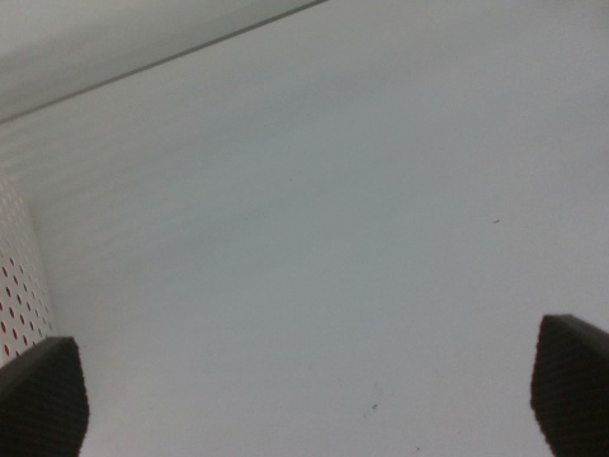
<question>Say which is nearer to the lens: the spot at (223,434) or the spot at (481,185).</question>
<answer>The spot at (223,434).</answer>
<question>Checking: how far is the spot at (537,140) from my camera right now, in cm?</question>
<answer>54.1 cm.</answer>
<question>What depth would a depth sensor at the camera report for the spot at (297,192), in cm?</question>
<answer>52.5 cm.</answer>
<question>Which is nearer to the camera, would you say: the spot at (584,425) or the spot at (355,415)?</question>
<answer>The spot at (584,425).</answer>
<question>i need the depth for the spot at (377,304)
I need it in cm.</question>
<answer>48.2 cm.</answer>
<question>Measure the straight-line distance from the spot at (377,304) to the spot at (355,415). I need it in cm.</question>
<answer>9.2 cm.</answer>
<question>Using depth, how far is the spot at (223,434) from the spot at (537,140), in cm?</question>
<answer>38.2 cm.</answer>
